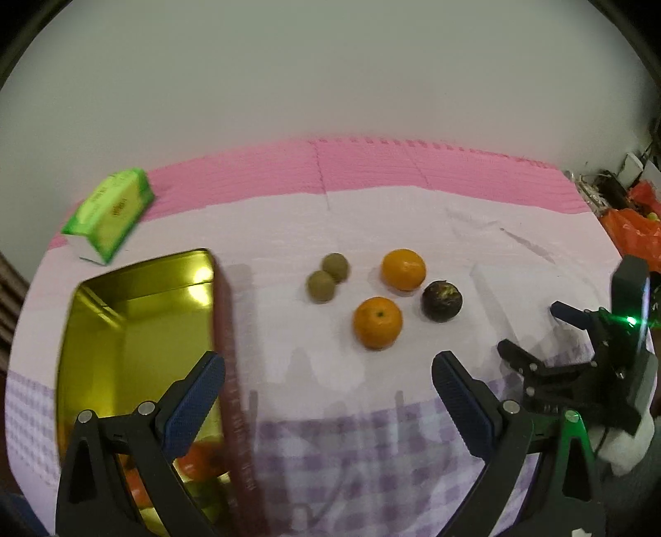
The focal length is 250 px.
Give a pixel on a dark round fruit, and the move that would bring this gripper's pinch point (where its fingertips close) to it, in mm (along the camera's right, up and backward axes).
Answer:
(441, 300), offset (91, 20, -62)

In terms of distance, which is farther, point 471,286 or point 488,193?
point 488,193

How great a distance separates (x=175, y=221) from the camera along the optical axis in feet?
0.90

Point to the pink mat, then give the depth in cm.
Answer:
(372, 165), 32.9 cm

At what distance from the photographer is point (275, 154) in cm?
34.7

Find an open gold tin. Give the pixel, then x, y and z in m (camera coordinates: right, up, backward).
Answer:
(136,331), at (-0.182, -0.046, -0.188)

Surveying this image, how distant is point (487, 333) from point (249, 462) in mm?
218

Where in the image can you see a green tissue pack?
(110, 215)

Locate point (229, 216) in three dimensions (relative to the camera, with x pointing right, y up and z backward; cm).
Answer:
(-11.6, 7.7, -27.3)

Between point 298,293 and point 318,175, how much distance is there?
0.586ft

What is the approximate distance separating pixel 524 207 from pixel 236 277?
0.42 m

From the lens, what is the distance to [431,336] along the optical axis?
0.641 feet

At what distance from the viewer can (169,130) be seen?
0.988 feet

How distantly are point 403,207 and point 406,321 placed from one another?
0.14 metres

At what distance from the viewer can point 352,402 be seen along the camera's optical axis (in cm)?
16.7

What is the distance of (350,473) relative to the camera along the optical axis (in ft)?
0.45

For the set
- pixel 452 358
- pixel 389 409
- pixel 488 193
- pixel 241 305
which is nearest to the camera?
pixel 452 358

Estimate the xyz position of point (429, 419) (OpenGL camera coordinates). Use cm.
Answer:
(7.4, -10.1, -15.7)

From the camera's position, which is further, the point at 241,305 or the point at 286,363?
the point at 241,305

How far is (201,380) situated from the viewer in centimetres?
8.3

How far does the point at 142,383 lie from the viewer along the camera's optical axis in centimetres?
16.2
